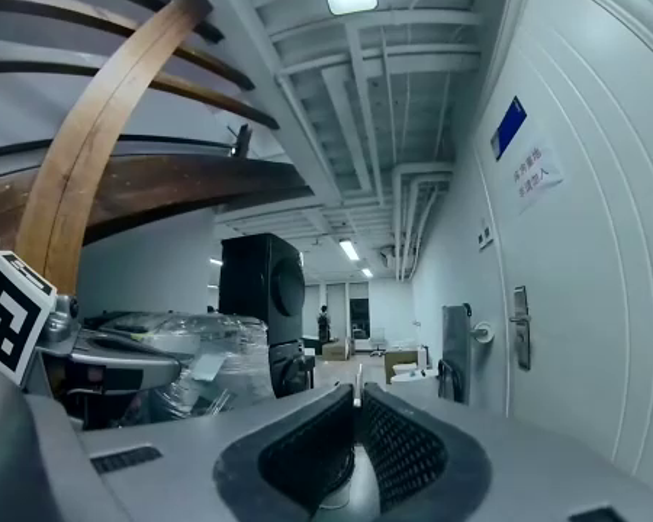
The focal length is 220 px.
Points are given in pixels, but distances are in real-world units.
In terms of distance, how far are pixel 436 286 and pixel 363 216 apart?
138.1cm

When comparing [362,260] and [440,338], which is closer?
[440,338]

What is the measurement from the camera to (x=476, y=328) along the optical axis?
39.53 inches

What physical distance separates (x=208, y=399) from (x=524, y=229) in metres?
1.309

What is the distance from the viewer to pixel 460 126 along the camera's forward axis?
1.233m

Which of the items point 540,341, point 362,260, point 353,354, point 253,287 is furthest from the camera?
point 353,354

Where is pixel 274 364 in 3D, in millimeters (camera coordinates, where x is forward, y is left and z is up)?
(1442, 375, -716)

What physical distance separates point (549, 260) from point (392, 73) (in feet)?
3.937

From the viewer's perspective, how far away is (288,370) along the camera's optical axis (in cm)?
158.3

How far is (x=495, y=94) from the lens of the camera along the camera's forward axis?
67.4cm

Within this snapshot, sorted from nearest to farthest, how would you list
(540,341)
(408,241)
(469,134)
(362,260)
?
(540,341)
(469,134)
(408,241)
(362,260)

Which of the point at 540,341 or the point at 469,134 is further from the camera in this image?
the point at 469,134

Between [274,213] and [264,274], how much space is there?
1477 millimetres

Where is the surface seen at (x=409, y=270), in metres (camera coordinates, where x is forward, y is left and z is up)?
(4.136, -1.650, -0.179)

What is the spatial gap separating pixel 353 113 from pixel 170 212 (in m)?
1.743

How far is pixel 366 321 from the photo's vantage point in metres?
4.758

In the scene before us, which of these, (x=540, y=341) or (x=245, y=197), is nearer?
(x=540, y=341)

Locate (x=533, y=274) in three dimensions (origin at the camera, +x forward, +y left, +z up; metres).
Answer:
(0.587, -0.744, -0.039)

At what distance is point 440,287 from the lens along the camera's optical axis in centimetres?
233.9

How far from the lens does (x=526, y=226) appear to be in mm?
622

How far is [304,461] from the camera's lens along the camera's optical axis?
0.061m

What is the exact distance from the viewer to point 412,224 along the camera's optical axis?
2.673m

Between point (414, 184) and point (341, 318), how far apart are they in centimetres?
369.7
